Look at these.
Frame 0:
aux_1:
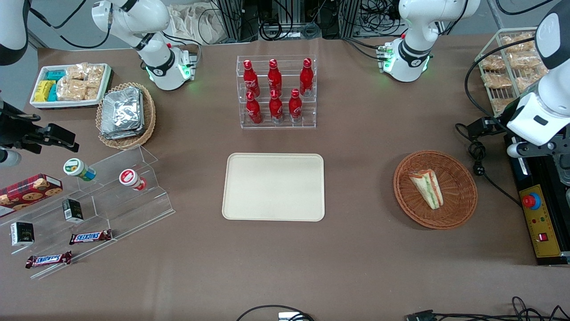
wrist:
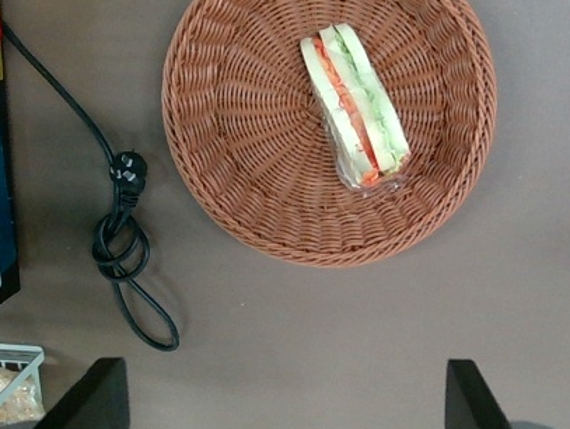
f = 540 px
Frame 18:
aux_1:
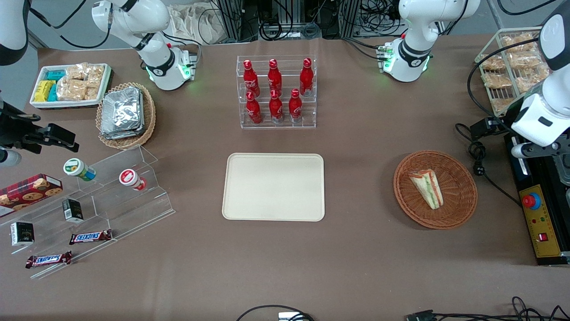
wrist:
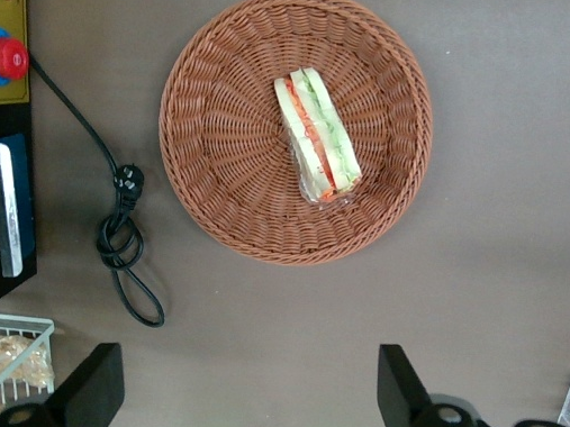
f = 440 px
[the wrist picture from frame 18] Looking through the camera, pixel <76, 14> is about 496 mm away.
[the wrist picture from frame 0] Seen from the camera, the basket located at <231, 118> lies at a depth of 527 mm.
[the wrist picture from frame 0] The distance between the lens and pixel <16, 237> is 614 mm.
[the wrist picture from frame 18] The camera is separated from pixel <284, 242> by 521 mm.
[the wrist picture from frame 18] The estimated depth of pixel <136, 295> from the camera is 600 mm.
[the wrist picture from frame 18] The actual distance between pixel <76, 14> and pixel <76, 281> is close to 341 mm.
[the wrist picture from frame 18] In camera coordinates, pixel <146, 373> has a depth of 638 mm.
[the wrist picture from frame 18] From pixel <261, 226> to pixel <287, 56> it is 198 mm.
